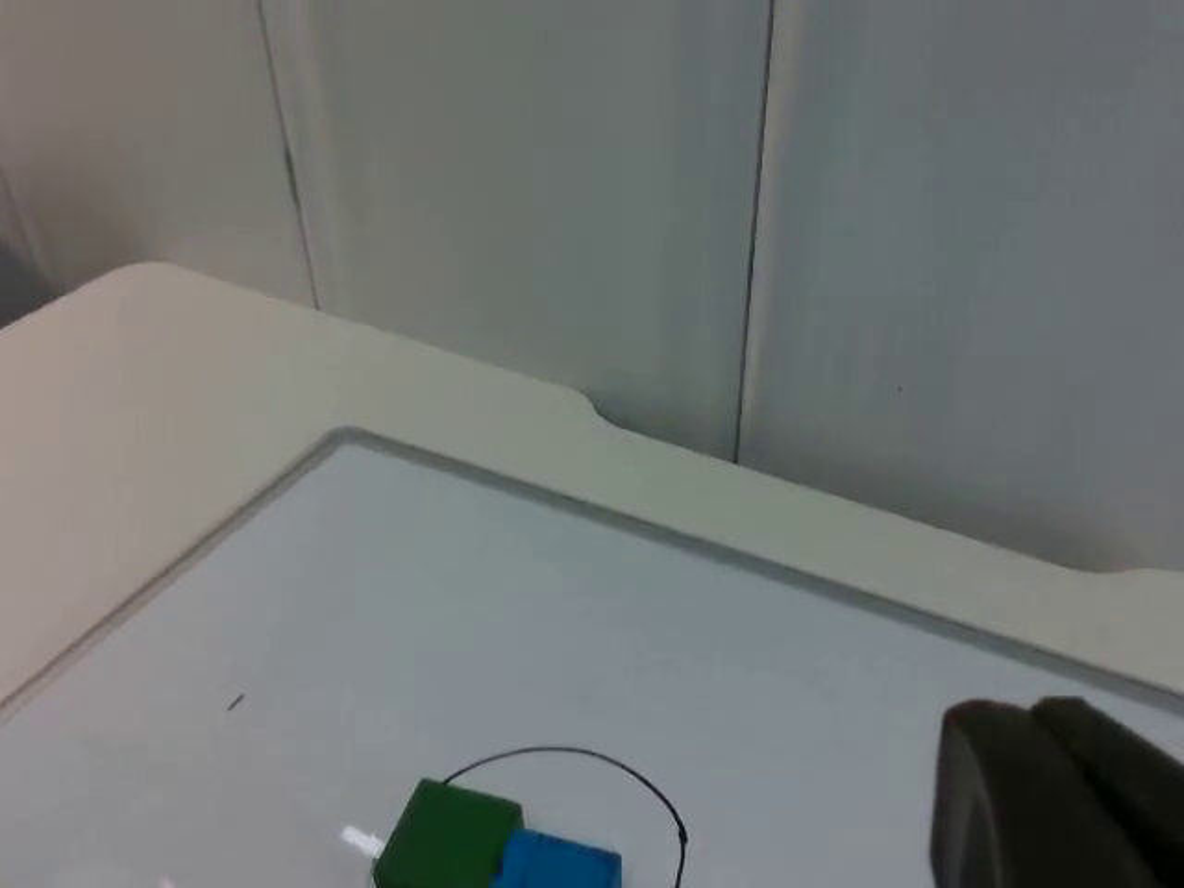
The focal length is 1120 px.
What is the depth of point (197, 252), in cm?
98.1
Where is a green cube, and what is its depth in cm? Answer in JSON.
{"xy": [450, 837], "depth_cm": 47.9}
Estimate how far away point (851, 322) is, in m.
0.703
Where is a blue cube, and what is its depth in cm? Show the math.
Position in the image: (537, 861)
Endpoints: (504, 858), (620, 858)
Apparent span = 620 - 504 = 116 px
Actual span ≈ 4.8 cm
Distance from the camera = focal length · actual span / apparent span = 1120 · 4.8 / 116 = 46.3 cm
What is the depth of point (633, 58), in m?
0.666
